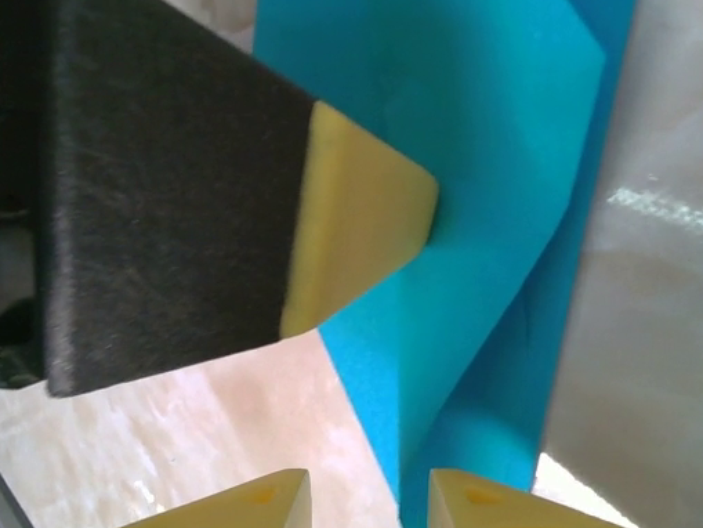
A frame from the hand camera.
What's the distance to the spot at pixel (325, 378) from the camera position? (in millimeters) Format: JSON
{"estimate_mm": 138}
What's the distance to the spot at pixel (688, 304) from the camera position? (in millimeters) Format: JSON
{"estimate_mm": 85}
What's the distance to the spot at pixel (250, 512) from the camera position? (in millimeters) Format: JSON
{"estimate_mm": 73}
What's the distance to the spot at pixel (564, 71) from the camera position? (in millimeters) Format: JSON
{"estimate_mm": 94}
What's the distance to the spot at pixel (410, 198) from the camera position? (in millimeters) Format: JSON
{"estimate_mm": 100}
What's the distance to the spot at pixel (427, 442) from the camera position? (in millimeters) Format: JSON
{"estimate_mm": 119}
